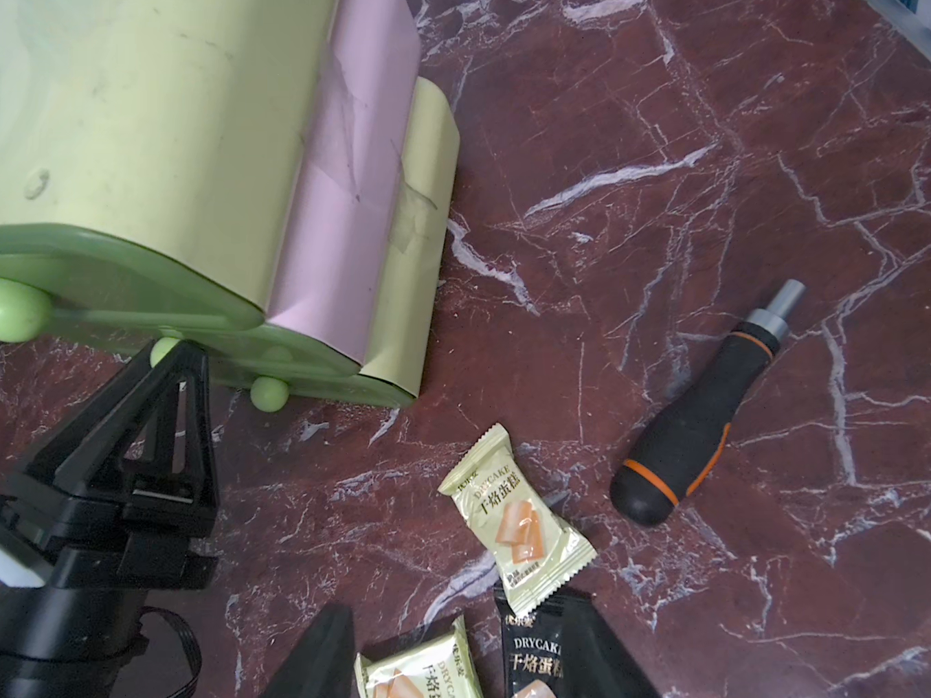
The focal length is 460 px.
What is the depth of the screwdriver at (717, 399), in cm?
24.7
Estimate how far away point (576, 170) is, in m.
0.337
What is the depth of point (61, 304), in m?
0.200
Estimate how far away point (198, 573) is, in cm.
21.4
